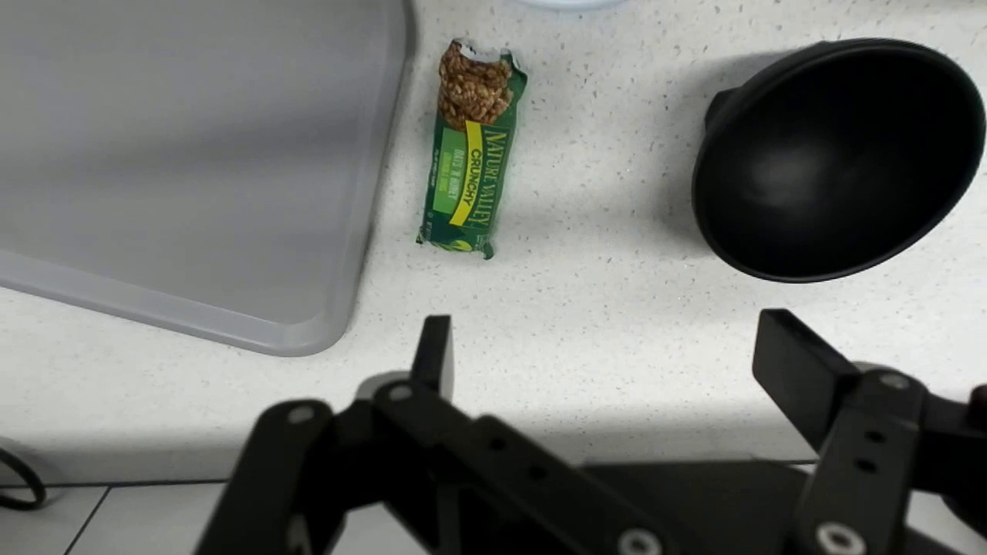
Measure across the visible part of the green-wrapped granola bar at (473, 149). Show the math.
Real size: about 4.0 cm
Edges: (434, 142), (507, 156)
Size in the image = sqrt((507 - 434)^2 + (156 - 142)^2) = 74 px
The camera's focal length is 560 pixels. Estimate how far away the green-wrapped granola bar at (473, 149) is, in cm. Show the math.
Distance from the camera = focal length * real size / size in the image = 560 * 4.0 / 74 = 30.3 cm
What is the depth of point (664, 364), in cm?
42.8
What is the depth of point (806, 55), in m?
0.234
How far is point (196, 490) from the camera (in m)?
0.565
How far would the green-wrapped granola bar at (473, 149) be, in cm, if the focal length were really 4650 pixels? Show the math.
Distance from the camera = focal length * real size / size in the image = 4650 * 4.0 / 74 = 251.4 cm
